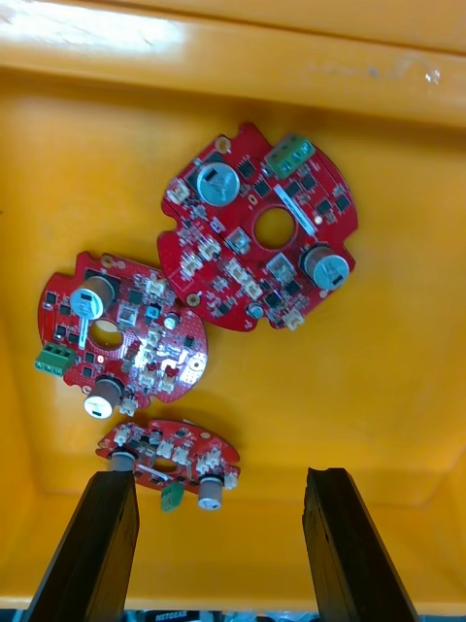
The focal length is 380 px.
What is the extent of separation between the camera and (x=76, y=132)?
15.9 cm

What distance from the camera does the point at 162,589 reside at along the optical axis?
23.7cm

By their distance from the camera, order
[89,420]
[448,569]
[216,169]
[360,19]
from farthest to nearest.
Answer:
[448,569] → [89,420] → [216,169] → [360,19]

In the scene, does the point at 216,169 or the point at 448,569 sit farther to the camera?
the point at 448,569

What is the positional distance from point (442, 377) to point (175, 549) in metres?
0.21

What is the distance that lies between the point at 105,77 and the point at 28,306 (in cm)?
14.2

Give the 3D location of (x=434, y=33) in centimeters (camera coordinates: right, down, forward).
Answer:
(5.0, -6.4, 9.0)

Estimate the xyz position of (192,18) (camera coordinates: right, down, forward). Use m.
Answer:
(-0.007, -0.065, 0.087)

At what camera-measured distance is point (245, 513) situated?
11.07 inches

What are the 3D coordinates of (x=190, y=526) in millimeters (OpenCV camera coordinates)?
(-24, 160, 270)

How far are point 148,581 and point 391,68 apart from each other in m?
0.29

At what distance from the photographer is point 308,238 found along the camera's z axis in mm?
178

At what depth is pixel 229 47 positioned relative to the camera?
9.0 cm

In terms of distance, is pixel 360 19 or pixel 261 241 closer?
pixel 360 19

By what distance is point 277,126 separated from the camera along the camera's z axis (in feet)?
0.52

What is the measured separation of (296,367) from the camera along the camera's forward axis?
225 mm

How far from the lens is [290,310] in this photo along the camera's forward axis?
0.19 meters

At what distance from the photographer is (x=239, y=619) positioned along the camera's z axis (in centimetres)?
30.5

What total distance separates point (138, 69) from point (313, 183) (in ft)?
0.32

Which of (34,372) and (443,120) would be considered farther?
(34,372)

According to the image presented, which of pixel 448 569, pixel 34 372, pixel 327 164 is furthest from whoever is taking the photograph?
pixel 448 569
